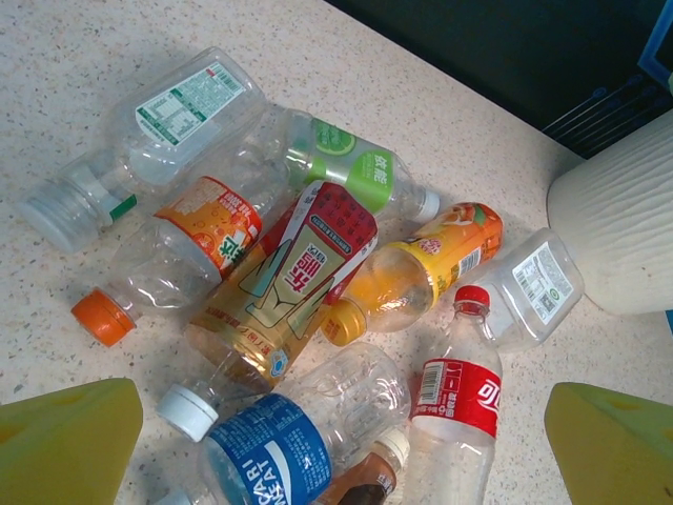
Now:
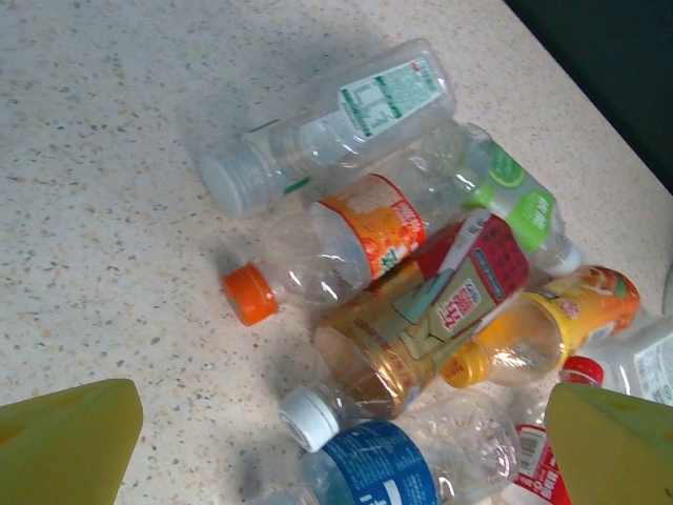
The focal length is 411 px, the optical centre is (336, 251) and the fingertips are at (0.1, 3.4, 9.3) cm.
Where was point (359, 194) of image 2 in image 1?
[186, 197]
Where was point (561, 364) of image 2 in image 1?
[437, 297]
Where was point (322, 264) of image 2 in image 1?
[164, 270]
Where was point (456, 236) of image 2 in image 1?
[294, 210]
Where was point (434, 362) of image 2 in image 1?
[291, 325]
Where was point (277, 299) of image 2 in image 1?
[130, 314]
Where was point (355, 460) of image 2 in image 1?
[236, 434]
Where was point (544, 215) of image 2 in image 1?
[384, 170]
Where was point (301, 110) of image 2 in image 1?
[106, 138]
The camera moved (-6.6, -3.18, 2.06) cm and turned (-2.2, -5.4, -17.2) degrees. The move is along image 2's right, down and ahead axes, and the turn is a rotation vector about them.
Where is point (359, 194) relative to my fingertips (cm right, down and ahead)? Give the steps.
In image 1: (186, 197)
Lens distortion: small
Without the rotation = (186, 197) rotated by (2.2, 5.4, 17.2) degrees = (251, 147)
Disparity in x = 251 - 359 = -108 px
Pixels from centre = 251 - 336 = -85 px
Depth = (focal length * move right - pixels from centre * move ahead) / disparity = (411 * (-6.6) - (-85) * 2.06) / (-108) = (-2712.6 - (-175.1)) / (-108) = -2537.5 / (-108) = 23.5 cm
Right of the camera = (x - centre x) * depth / focal length = (359 - 336) * 23.5 / 411 = 1.3 cm
Down from the camera = (y - centre y) * depth / focal length = (194 - 251) * 23.5 / 411 = -3.3 cm
From the fingertips = (right, down, depth) - fingertips = (1.3, -3.3, 23.5) - (0.1, 3.4, 9.3) = (1.2, -6.7, 14.2) cm
Is that point where the fingertips would close? no
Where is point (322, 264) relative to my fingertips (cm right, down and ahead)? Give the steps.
In image 1: (164, 270)
Lens distortion: small
Without the rotation = (164, 270) rotated by (2.2, 5.4, 17.2) degrees = (211, 210)
Disparity in x = 211 - 322 = -111 px
Pixels from centre = 211 - 336 = -125 px
Depth = (focal length * move right - pixels from centre * move ahead) / disparity = (411 * (-6.6) - (-125) * 2.06) / (-111) = (-2712.6 - (-257.5)) / (-111) = -2455.1 / (-111) = 22.1 cm
Right of the camera = (x - centre x) * depth / focal length = (322 - 336) * 22.1 / 411 = -0.8 cm
Down from the camera = (y - centre y) * depth / focal length = (264 - 251) * 22.1 / 411 = 0.7 cm
From the fingertips = (right, down, depth) - fingertips = (-0.8, 0.7, 22.1) - (0.1, 3.4, 9.3) = (-0.9, -2.7, 12.8) cm
Is that point where the fingertips would close? no
